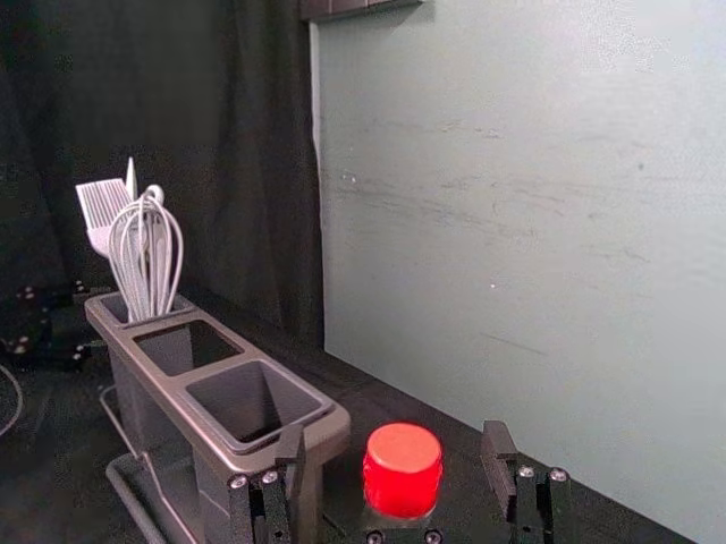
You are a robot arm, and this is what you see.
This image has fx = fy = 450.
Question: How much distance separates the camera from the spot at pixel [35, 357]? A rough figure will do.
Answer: approx. 38 cm

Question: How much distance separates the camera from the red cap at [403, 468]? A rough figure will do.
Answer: approx. 17 cm

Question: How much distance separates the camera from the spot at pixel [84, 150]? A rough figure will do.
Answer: approx. 76 cm

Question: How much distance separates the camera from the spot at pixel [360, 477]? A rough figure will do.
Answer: approx. 40 cm

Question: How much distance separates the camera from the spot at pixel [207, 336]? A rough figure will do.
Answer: approx. 29 cm

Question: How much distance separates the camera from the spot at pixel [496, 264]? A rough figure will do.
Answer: approx. 74 cm

